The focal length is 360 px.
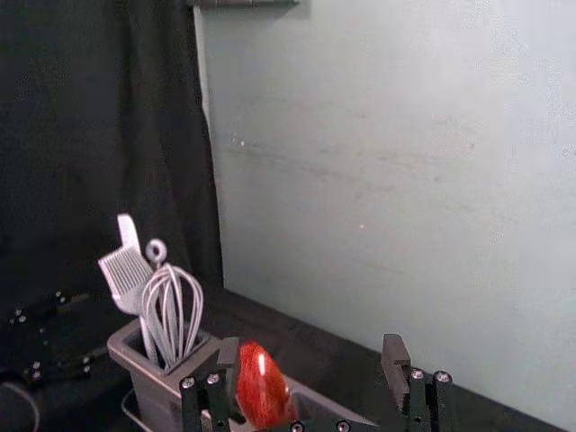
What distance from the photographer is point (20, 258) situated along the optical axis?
2.318ft

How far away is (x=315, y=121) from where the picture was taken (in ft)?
2.435

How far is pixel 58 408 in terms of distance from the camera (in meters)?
0.415

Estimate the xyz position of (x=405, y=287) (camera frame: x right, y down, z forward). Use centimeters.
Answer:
(26.0, 15.6, 77.9)

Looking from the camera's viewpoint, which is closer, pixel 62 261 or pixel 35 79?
pixel 35 79

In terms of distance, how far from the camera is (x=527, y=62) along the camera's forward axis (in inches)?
20.89

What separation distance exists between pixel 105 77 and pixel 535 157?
81.4cm

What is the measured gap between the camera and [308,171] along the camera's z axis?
79.4 cm

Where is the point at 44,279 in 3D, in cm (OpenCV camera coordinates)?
(-45.1, 11.6, 65.1)

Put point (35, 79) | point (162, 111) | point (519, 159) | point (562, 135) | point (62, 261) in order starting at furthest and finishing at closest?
point (162, 111) → point (62, 261) → point (35, 79) → point (519, 159) → point (562, 135)

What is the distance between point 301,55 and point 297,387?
0.629 metres

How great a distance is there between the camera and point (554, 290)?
629 mm

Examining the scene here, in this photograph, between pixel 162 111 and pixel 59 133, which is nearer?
pixel 59 133

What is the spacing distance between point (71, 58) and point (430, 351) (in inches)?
38.32

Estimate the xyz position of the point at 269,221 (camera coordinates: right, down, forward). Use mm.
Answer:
(-46, 13, 904)

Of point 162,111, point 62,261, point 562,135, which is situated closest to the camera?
point 562,135

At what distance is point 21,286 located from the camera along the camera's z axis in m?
0.630

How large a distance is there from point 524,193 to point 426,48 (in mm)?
296

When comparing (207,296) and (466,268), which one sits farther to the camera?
(466,268)

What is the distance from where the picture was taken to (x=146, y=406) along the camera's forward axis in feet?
1.057

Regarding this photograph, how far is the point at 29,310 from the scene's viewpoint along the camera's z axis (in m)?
0.383

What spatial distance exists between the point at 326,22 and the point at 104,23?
1.420ft

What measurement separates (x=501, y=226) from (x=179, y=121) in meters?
0.715
